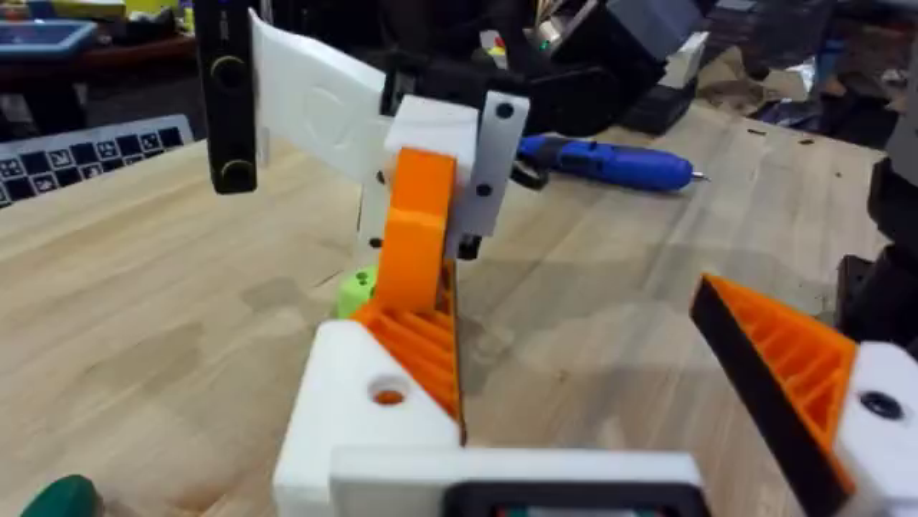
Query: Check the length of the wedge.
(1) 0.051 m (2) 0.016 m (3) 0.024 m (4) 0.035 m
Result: 1
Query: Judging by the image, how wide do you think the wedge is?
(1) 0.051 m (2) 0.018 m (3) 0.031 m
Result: 2
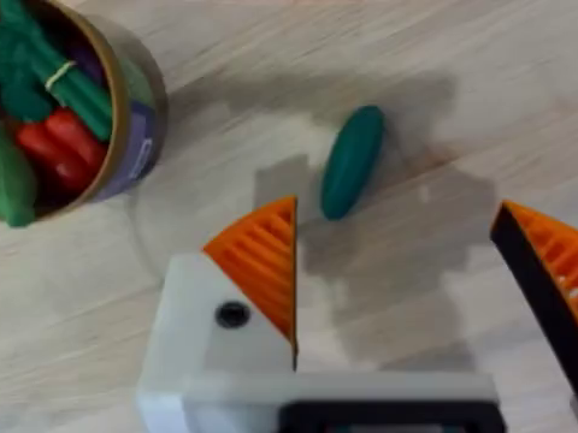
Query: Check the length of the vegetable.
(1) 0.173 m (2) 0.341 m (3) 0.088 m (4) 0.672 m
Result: 3
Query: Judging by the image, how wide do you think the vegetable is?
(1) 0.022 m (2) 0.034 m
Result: 2
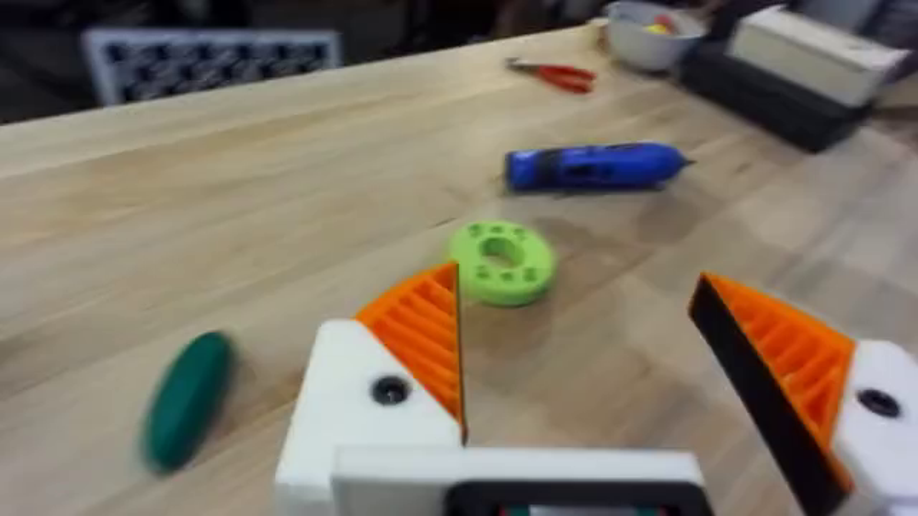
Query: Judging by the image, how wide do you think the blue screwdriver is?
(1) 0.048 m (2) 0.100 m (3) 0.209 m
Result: 1
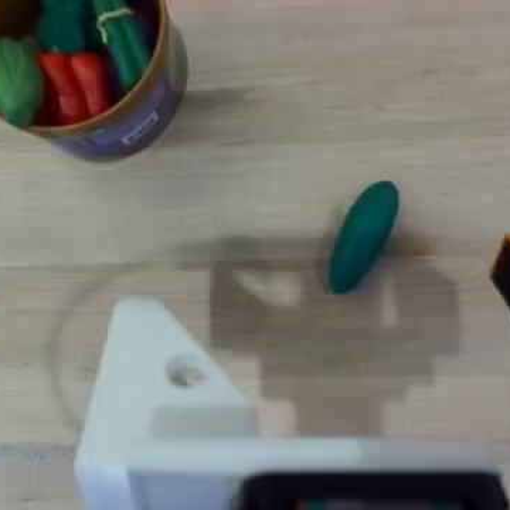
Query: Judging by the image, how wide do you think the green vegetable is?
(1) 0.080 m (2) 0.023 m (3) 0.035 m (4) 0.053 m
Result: 3
